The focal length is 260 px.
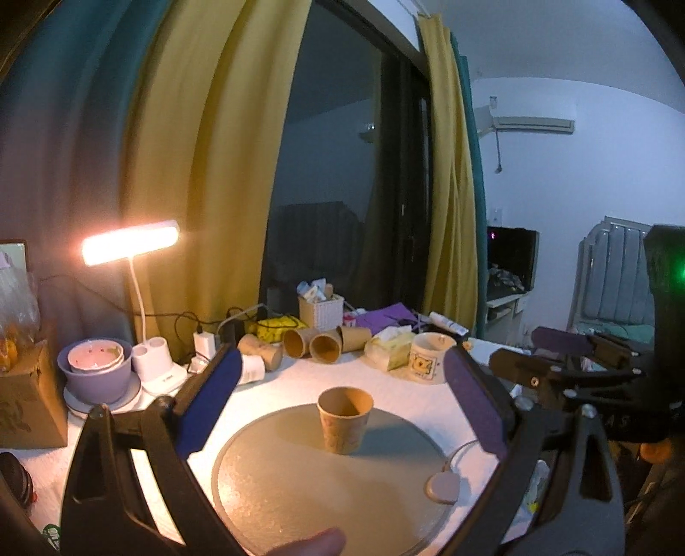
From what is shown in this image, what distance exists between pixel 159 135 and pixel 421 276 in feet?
4.056

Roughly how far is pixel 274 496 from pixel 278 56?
32.08 inches

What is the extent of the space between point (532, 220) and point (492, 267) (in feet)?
2.041

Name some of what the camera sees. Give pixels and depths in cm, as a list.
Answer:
- round grey mat (300, 483): 24.9 cm
- brown paper cup (345, 424): 28.8 cm

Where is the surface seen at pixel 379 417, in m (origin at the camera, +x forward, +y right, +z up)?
(0.397, 0.066, -0.237)

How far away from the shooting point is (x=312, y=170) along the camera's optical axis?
94.2 cm

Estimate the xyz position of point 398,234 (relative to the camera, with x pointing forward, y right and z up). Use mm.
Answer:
(1271, 285, 213)

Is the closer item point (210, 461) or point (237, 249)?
point (210, 461)

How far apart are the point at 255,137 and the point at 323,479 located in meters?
0.630

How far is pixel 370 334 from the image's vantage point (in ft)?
2.154

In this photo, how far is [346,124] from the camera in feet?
3.480

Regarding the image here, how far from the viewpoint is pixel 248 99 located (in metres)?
0.456

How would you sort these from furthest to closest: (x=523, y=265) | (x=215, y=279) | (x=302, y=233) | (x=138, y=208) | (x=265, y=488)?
1. (x=523, y=265)
2. (x=302, y=233)
3. (x=215, y=279)
4. (x=138, y=208)
5. (x=265, y=488)

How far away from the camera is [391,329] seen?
615 mm

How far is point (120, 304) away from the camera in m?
0.369

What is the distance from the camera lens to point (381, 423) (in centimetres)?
38.2

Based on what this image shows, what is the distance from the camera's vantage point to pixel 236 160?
1.604 ft

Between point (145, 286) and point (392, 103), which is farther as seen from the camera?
point (392, 103)
